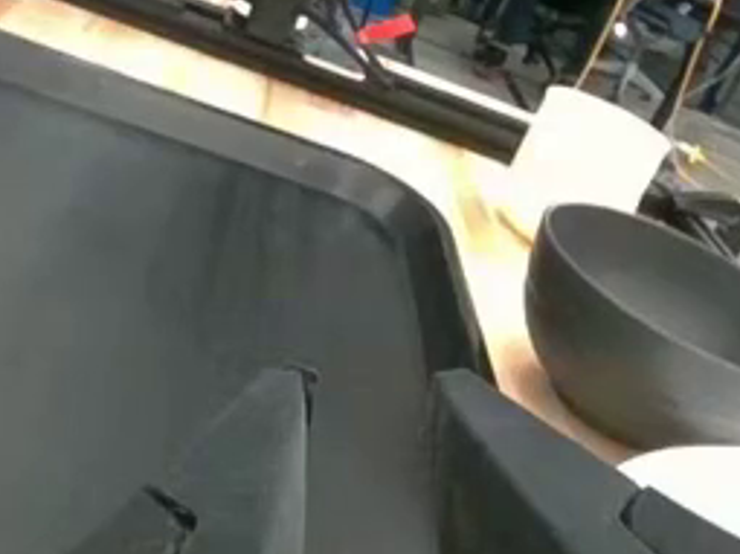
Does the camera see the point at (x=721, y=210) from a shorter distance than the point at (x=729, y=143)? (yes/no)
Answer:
yes
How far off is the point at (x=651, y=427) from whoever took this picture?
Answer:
427 millimeters
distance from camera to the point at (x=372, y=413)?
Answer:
398 millimeters
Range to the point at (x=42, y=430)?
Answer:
306 millimeters
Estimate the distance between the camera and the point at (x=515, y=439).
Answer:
87 millimeters
